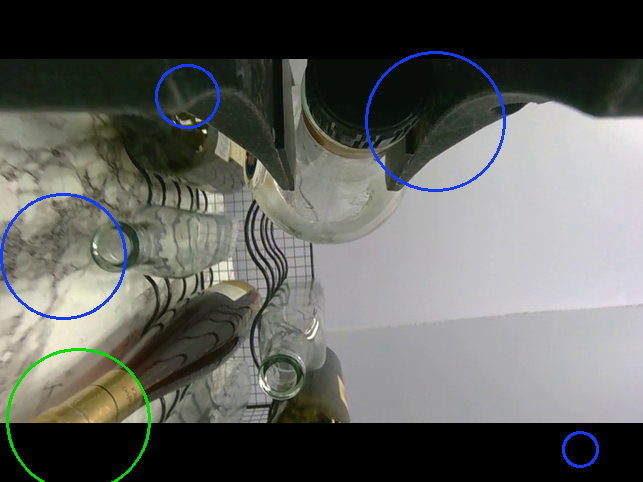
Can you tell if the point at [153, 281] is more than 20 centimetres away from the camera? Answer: Yes
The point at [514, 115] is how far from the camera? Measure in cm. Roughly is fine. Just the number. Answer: 65
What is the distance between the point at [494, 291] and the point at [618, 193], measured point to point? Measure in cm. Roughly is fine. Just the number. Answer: 29
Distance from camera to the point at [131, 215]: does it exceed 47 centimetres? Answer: No
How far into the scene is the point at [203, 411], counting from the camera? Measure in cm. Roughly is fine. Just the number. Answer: 47
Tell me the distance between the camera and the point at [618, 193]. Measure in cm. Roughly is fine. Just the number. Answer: 69
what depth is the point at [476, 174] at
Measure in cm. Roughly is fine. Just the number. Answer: 68
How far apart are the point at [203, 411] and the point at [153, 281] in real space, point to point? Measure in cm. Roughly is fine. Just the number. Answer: 20
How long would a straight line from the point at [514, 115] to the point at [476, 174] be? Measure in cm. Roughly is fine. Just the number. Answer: 12
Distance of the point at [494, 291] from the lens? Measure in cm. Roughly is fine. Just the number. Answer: 75
